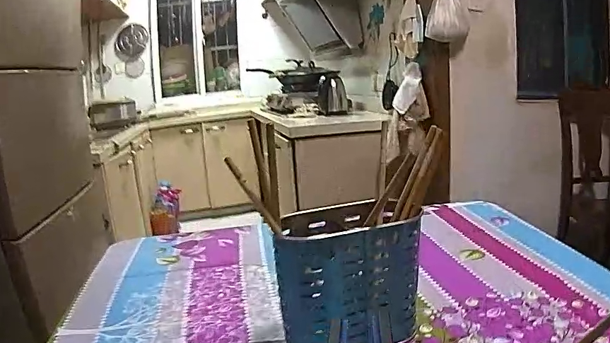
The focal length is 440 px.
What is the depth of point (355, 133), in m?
1.897
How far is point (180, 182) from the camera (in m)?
3.100
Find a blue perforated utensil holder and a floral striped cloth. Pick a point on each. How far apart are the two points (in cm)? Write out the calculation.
Blue perforated utensil holder: at (348, 283), depth: about 40.7 cm
Floral striped cloth: at (189, 339), depth: about 46.8 cm
Gap in the image plane: about 20.5 cm
Depth gap = 46.8 - 40.7 = 6.1 cm
Straight-line distance = sqrt(gap in the image plane^2 + depth gap^2) = sqrt(20.5^2 + 6.1^2) = 21.4 cm
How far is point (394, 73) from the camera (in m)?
2.026
